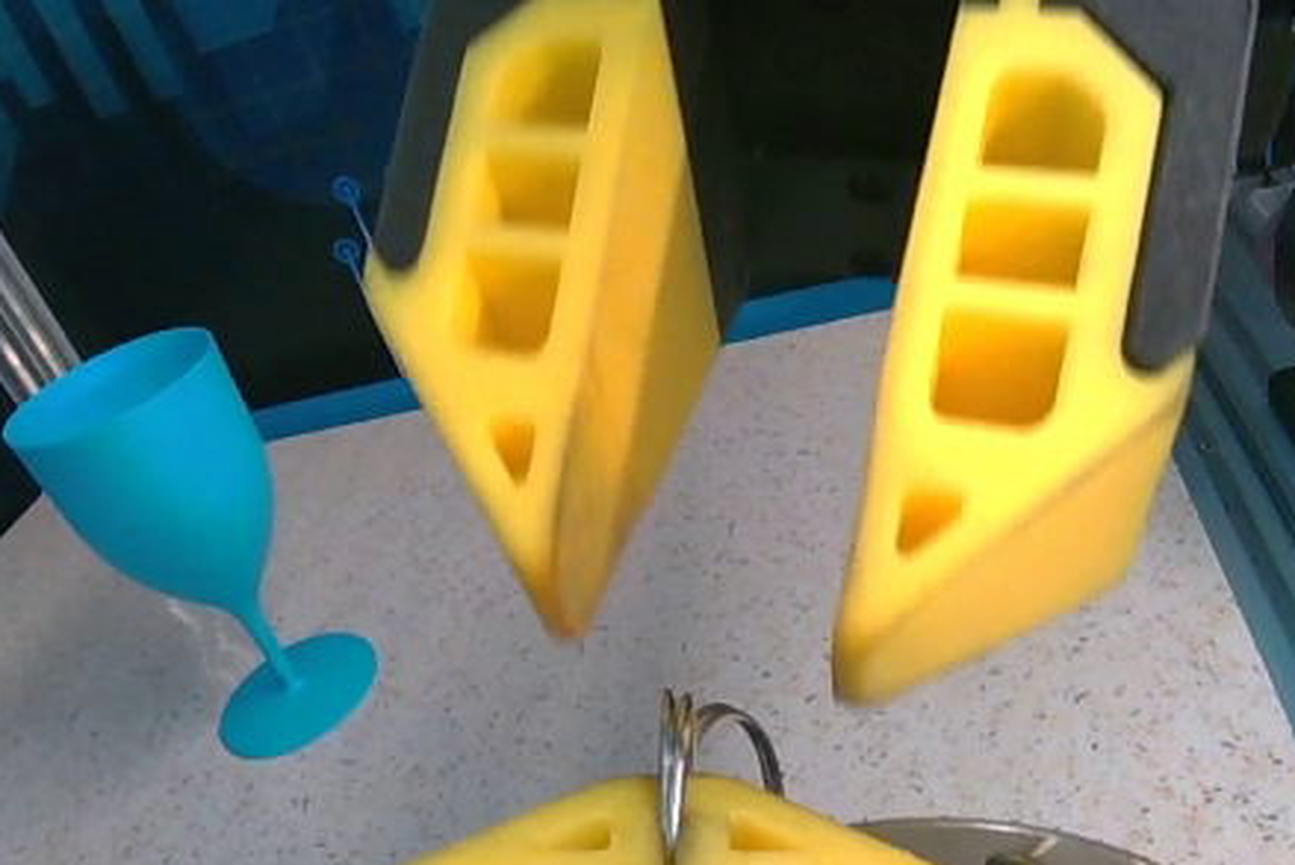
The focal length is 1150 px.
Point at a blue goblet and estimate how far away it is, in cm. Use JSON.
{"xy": [140, 441], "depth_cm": 40.5}
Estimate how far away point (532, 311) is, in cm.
11.5
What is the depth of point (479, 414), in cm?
10.7
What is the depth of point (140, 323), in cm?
79.6
